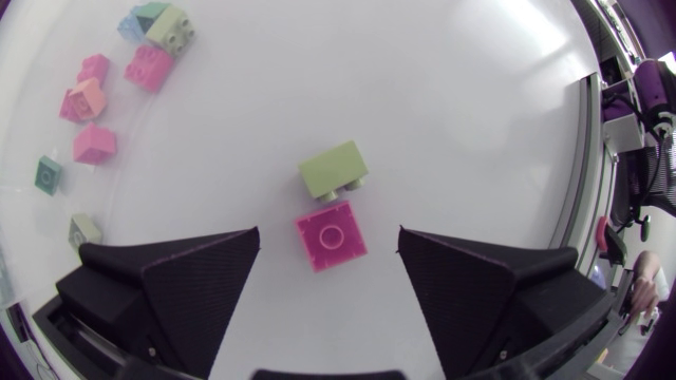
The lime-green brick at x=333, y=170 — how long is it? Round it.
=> 0.03 meters.
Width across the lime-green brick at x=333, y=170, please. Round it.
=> 0.02 meters.
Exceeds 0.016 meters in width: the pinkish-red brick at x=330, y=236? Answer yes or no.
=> Yes.
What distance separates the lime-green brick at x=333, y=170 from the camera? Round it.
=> 0.12 meters.
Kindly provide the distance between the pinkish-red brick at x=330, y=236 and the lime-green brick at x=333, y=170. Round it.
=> 0.04 meters.
